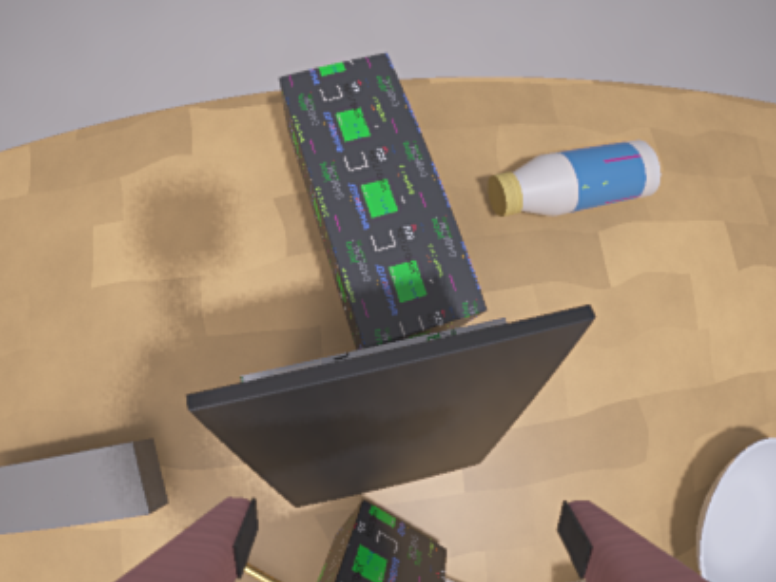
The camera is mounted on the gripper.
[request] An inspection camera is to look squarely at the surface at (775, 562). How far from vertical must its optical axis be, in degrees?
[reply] 55
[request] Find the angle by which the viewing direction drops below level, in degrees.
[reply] 77
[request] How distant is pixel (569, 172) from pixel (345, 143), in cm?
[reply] 15.5
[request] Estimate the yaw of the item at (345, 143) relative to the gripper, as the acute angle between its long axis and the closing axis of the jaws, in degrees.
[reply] 71
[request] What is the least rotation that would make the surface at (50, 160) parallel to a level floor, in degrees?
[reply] 0
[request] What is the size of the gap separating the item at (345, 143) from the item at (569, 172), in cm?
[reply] 5.0
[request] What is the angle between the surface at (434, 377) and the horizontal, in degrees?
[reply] 70
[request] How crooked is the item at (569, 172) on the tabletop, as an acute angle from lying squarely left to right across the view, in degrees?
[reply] 16
